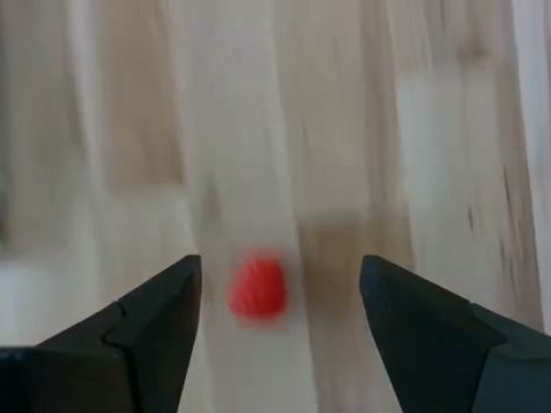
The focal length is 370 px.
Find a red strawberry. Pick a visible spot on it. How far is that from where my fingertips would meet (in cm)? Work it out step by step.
Where the fingertips would meet: pixel (289, 274), depth ≈ 11.0 cm
Red strawberry: pixel (258, 294), depth ≈ 14.0 cm
Ahead = object depth - fingertip depth = 14.0 - 11.0 = 3.0 cm
Right of the fingertips ≈ -0.9 cm
Down from the fingertips ≈ 1.3 cm
Distance = √(ahead² + right² + down²) = √(3.0² + (-0.9)² + 1.3²) = 3.4 cm
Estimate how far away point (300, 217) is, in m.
0.15
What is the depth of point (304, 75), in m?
0.15
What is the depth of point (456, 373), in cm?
6.5
